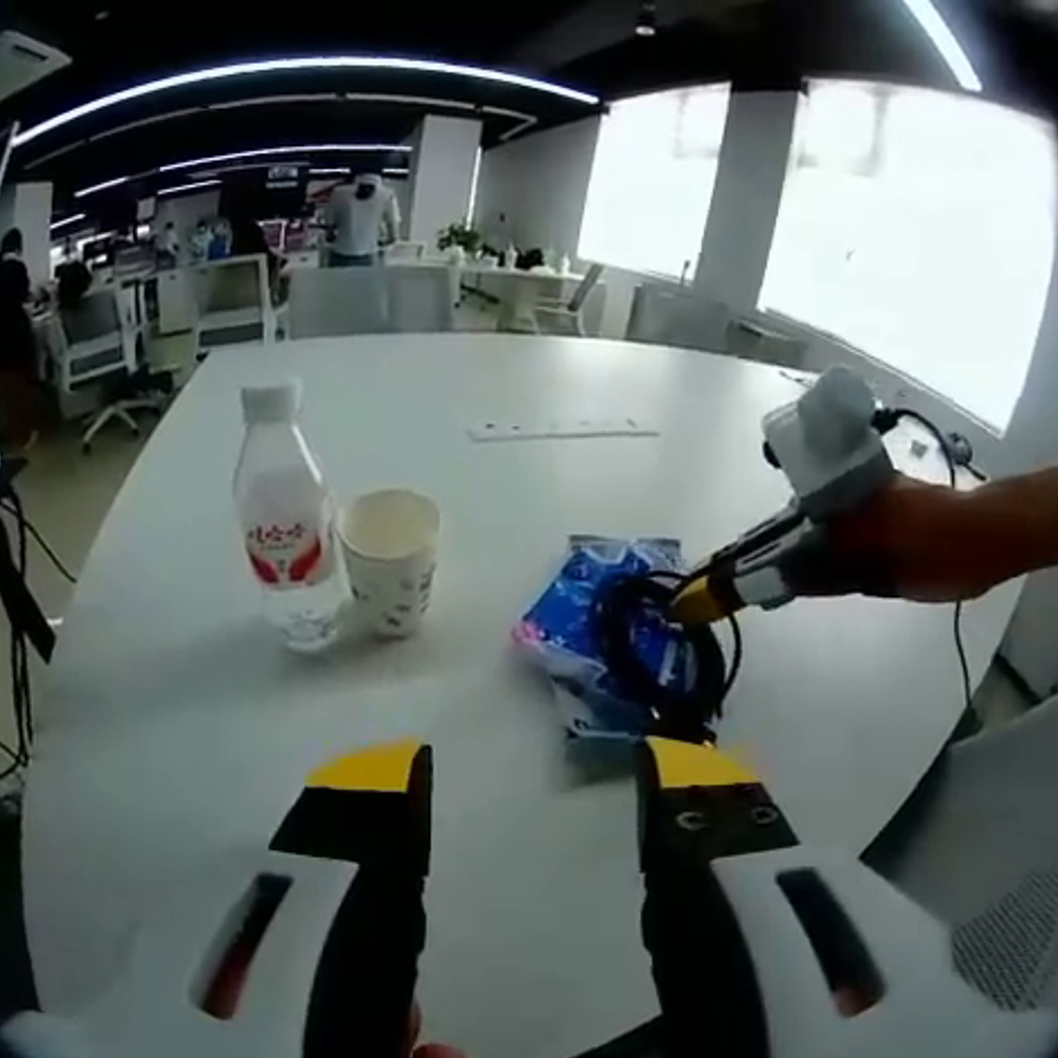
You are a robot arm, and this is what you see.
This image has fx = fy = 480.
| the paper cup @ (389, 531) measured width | 5.3 cm |
